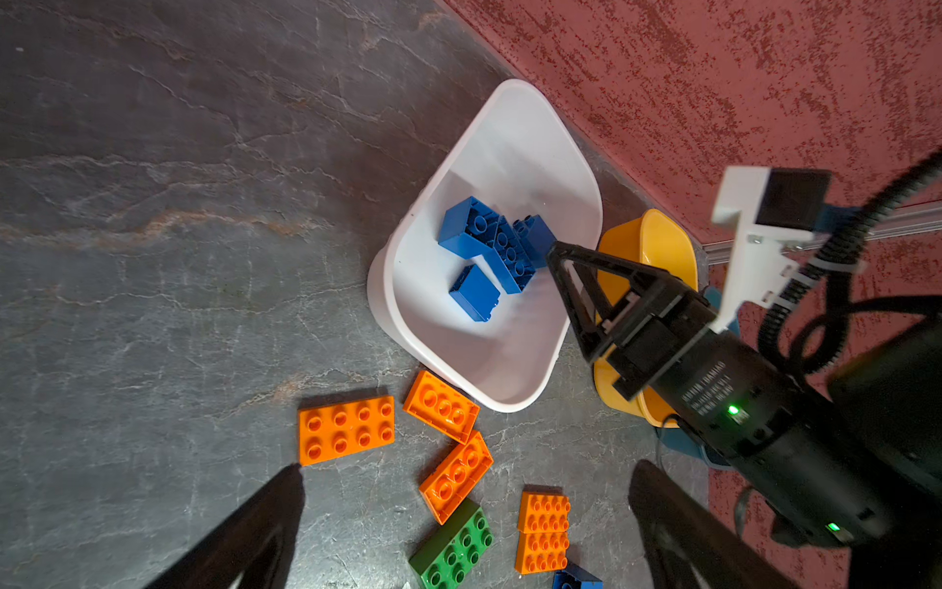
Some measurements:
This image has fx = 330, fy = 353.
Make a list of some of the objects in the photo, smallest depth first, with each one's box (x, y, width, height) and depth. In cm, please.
1. orange toy brick: [298, 396, 96, 70], 21.9 cm
2. green toy brick: [409, 499, 85, 90], 24.8 cm
3. orange toy brick: [404, 370, 76, 74], 26.6 cm
4. blue toy brick: [438, 197, 61, 62], 26.9 cm
5. orange toy brick: [419, 431, 75, 93], 27.0 cm
6. blue toy brick: [449, 264, 50, 57], 29.2 cm
7. blue toy brick: [484, 215, 51, 79], 31.0 cm
8. orange toy brick: [515, 532, 54, 42], 32.1 cm
9. orange toy brick: [518, 492, 53, 42], 32.7 cm
10. white plastic bin: [367, 80, 235, 332], 34.8 cm

